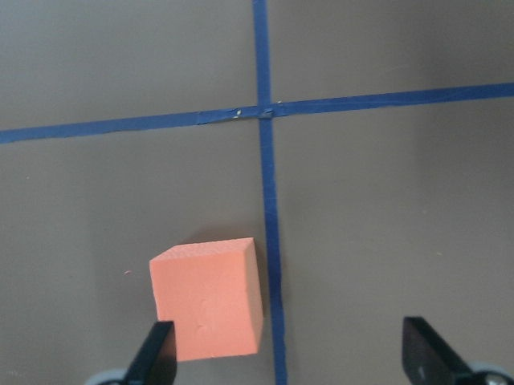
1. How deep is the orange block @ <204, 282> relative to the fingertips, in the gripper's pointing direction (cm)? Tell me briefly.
Looking down the gripper's axis, the fingertips are behind the orange block @ <204, 282> by 5.7 cm.
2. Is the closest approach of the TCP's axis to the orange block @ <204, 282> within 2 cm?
no
